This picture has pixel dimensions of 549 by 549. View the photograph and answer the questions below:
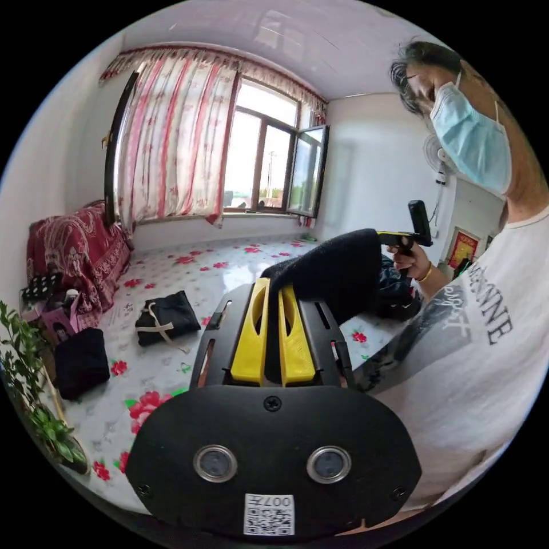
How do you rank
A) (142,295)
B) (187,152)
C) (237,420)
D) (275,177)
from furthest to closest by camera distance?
(275,177) > (187,152) > (142,295) > (237,420)

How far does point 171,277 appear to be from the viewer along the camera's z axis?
97.8 cm

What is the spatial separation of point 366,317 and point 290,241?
152.1cm

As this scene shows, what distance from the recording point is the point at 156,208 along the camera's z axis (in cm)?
113.8

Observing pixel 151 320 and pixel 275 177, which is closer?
pixel 151 320

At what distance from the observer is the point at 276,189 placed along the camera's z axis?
212.1 cm

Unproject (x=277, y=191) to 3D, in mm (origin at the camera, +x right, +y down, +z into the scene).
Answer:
(6, -1261, 2148)

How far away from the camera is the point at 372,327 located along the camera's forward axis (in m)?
0.742

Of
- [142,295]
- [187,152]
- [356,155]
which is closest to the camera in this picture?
[142,295]

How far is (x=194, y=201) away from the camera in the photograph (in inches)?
54.22

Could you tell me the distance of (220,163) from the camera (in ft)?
4.526

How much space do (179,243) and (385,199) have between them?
7.742ft

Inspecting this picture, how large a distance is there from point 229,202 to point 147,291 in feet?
4.654

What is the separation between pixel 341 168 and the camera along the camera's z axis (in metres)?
1.795

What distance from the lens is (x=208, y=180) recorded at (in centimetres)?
138.0

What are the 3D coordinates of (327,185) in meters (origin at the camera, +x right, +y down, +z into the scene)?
(0.727, -1.342, 2.034)

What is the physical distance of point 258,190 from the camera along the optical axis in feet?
6.332

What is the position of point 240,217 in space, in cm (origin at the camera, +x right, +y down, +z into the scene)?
(-42.1, -70.2, 173.3)

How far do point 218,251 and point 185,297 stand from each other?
2.533 ft

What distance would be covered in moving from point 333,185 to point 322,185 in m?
0.215

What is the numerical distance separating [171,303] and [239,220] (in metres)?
1.338

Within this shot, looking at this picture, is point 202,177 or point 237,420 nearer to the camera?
point 237,420
